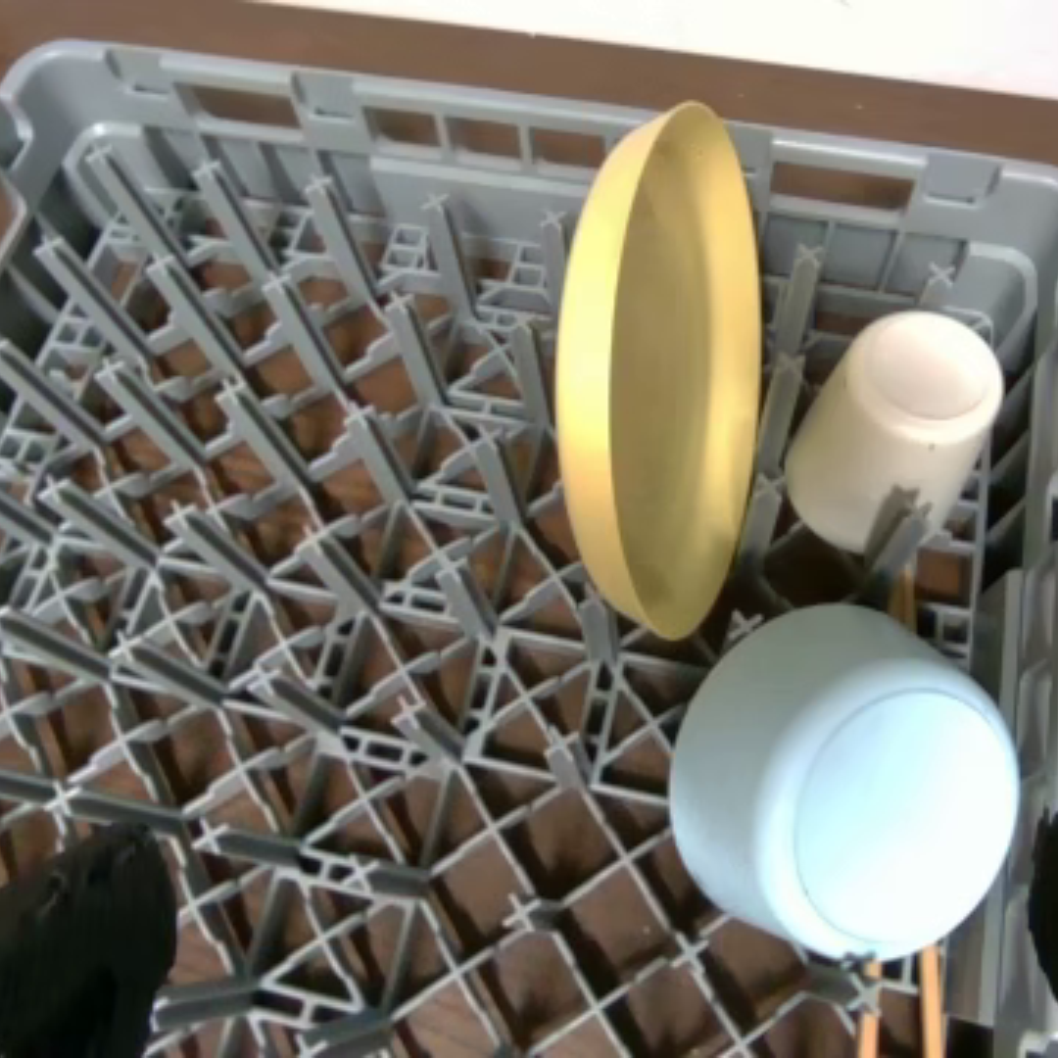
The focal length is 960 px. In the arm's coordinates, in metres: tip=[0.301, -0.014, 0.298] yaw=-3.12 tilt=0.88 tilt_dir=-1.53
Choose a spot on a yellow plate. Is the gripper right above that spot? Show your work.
Yellow plate: at (656, 339)
Where the gripper would land: (598, 932)
Gap right in the picture ≈ 0.023 m
Gap up in the picture ≈ 0.212 m
Picture right, in the arm's axes = (cos(yaw), sin(yaw)) = (cos(-3.12), sin(-3.12)) = (-1.000, -0.022)
Picture up, in the arm's axes = (-sin(yaw), cos(yaw)) = (0.022, -1.000)
Move = gap right × picture right + gap up × picture up = 0.023 × (-1.000, -0.022) + 0.212 × (0.022, -1.000) = (-0.018, -0.213) m
Target = tip + move = (0.301, -0.014) + (-0.018, -0.213) = (0.283, -0.227) m
Length of the move = √((-0.018)² + (-0.213)²) = 0.214 m
Lined up (within 0.02 m)? 0.214 ≥ 0.02, so no
